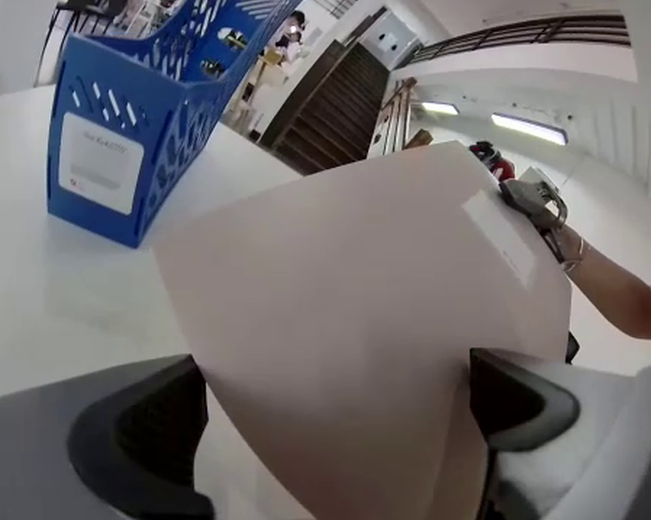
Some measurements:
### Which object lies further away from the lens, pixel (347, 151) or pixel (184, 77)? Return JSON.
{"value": "pixel (347, 151)"}

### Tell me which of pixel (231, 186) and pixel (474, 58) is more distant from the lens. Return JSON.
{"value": "pixel (474, 58)"}

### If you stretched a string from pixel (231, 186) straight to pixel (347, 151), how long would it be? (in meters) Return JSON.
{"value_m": 2.97}

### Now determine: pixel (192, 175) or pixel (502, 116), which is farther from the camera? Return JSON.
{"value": "pixel (502, 116)"}

